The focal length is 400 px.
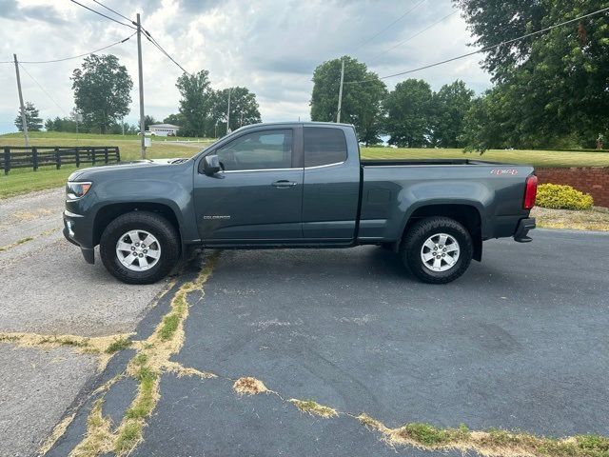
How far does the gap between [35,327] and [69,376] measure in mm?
992

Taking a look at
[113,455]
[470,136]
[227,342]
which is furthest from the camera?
[470,136]

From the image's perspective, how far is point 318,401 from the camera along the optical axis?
2652 mm

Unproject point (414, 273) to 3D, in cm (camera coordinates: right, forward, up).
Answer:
(133, 489, -55)

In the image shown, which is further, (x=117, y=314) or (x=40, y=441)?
(x=117, y=314)

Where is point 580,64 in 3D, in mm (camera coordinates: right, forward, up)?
(8839, 12883, 5248)

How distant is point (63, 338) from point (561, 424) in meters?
3.69

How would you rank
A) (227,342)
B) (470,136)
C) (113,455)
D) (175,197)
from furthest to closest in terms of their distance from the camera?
(470,136)
(175,197)
(227,342)
(113,455)

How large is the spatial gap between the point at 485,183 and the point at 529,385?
2.47 meters

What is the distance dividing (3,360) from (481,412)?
3.40m

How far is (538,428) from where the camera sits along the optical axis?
245 centimetres

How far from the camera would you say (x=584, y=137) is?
18.3 m

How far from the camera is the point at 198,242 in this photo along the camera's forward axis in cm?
463

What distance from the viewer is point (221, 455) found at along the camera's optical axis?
218 centimetres

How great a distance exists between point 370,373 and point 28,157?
18952 mm

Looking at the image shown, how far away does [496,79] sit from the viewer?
22391 millimetres

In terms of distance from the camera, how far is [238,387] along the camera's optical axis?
9.08ft

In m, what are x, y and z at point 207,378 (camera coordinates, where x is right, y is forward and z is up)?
(-0.68, 2.85, -1.06)

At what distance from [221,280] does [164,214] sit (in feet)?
3.34

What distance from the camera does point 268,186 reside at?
4.55 meters

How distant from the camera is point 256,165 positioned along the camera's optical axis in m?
4.63

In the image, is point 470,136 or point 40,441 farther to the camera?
point 470,136
